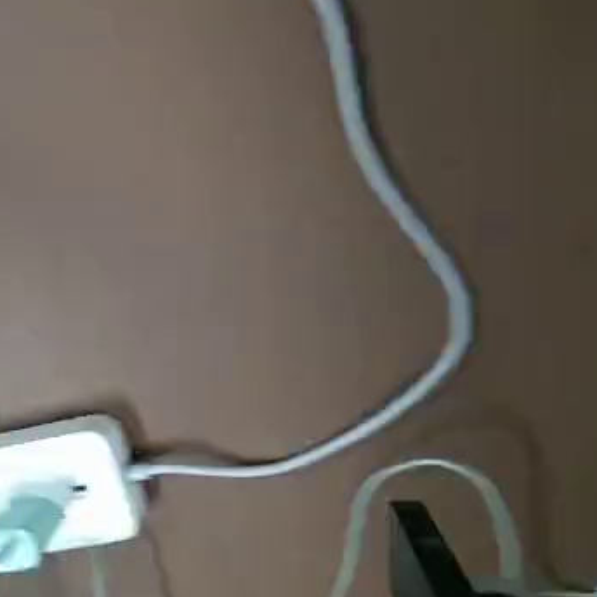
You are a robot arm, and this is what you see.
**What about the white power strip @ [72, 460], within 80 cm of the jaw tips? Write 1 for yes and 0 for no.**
1

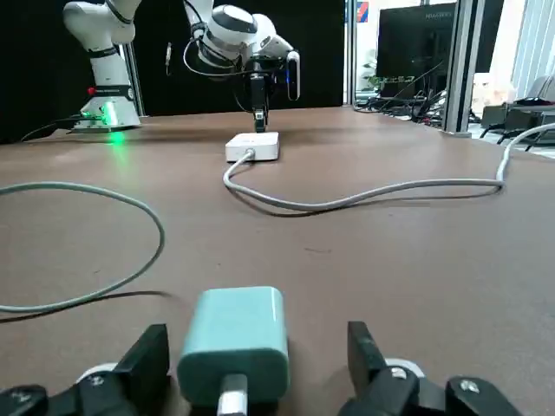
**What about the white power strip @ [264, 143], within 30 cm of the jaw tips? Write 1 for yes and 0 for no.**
0

